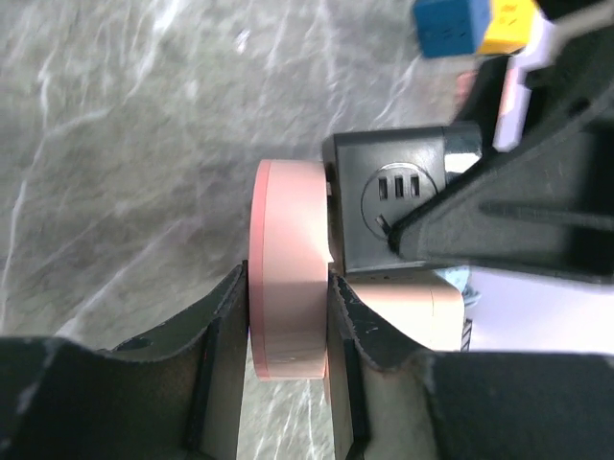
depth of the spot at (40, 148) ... 0.156 meters.
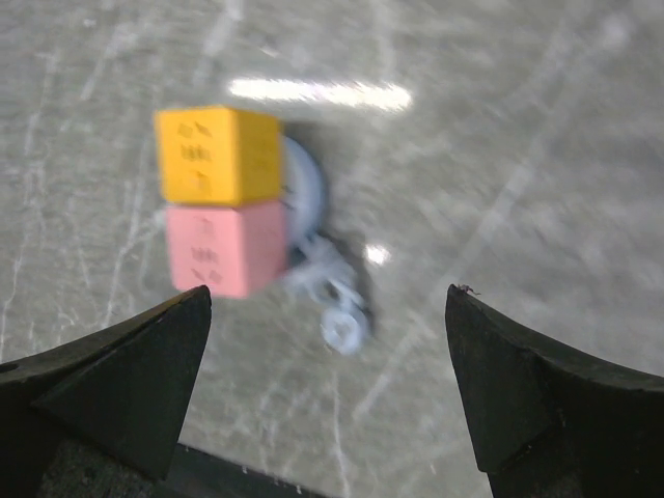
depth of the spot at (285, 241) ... 0.312 meters.
